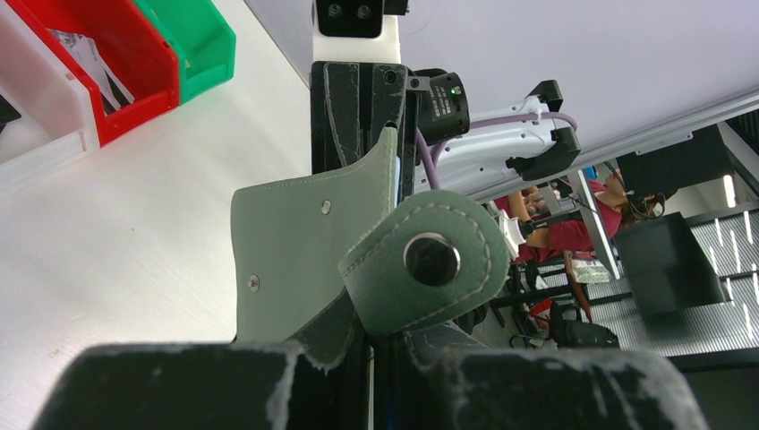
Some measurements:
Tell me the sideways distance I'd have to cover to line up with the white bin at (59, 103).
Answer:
It comes to 29.6cm to the left.
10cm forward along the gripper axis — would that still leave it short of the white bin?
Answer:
Yes
